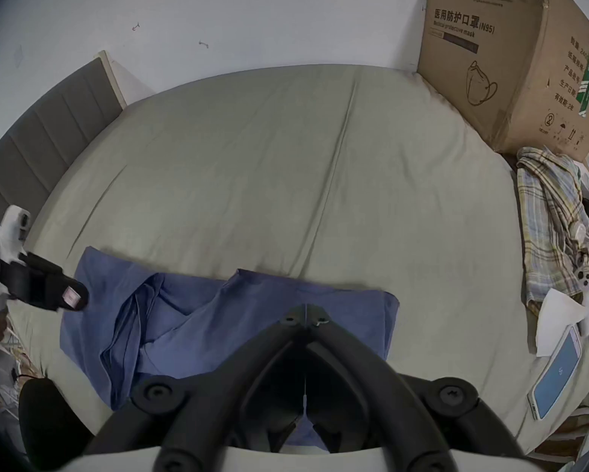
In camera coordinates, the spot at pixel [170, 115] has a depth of 53.9 cm.
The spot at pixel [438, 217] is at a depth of 25.5 cm.
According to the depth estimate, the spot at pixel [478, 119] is 36.2 cm from the camera.
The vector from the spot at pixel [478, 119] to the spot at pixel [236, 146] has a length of 61.3 cm.
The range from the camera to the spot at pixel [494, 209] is 25.0 cm.
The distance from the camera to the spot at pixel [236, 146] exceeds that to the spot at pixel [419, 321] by 18.8 cm.
